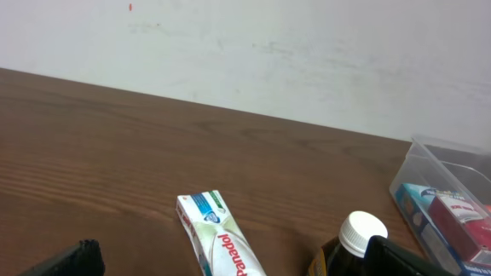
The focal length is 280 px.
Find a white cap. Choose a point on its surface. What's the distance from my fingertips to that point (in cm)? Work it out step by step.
Where the fingertips would meet: at (225, 251), depth ≈ 9.5 cm
White cap: at (362, 226), depth ≈ 20.6 cm
Forward = object depth - fingertip depth = 20.6 - 9.5 = 11.1 cm
Right of the fingertips ≈ 10.2 cm
Down from the fingertips ≈ 2.0 cm
Total distance = √(forward² + right² + down²) = √(11.1² + 10.2² + 2.0²) = 15.2 cm
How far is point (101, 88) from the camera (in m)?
0.60
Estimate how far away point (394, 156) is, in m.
0.57
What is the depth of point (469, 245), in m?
0.30
